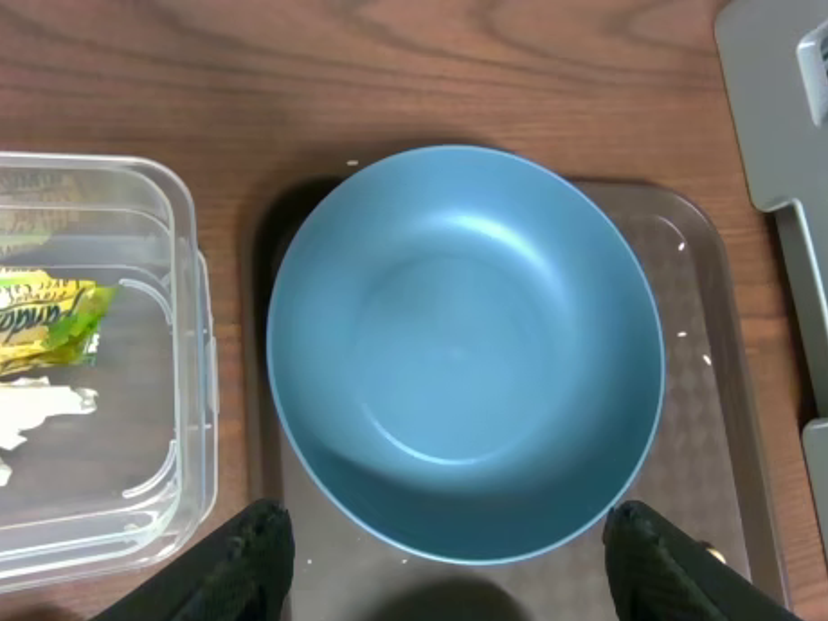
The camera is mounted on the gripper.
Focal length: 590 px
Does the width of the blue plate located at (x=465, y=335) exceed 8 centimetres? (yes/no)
Yes

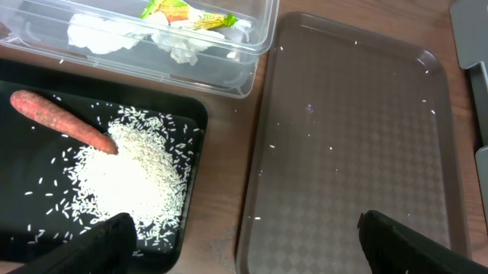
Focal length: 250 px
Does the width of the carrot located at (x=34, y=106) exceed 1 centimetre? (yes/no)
Yes

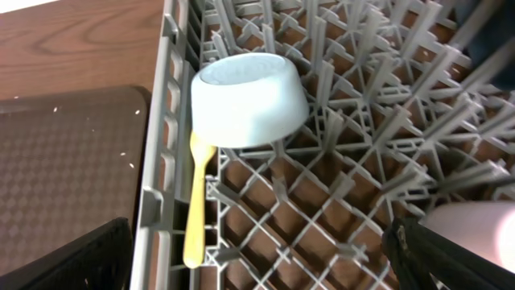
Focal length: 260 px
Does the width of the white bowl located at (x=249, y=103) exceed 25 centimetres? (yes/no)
No

